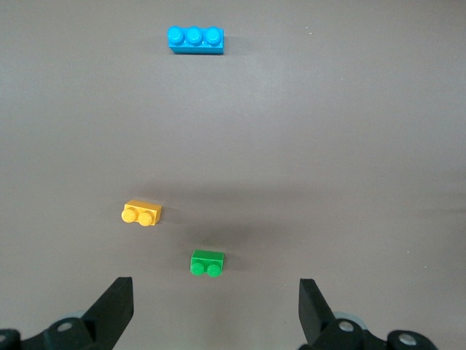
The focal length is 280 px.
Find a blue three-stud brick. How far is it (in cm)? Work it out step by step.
Location: (193, 39)
Edges: (168, 40), (223, 40)
Size in pixels = 223 - 168 = 55 px
Real size ≈ 9.1 cm
Depth = focal length × real size / size in pixels = 280 × 9.1 / 55 = 46.3 cm
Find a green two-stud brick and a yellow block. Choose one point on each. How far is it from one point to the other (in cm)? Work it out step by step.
Green two-stud brick: pixel (206, 262), depth ≈ 54.9 cm
Yellow block: pixel (144, 213), depth ≈ 52.1 cm
Offset in the image plane ≈ 14.9 cm
Depth offset = 54.9 - 52.1 = 2.8 cm
Distance = √(offset in the image plane² + depth offset²) = √(14.9² + 2.8²) = 15.2 cm
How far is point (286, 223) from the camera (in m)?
0.581
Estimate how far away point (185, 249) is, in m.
0.592
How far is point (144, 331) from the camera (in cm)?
62.9
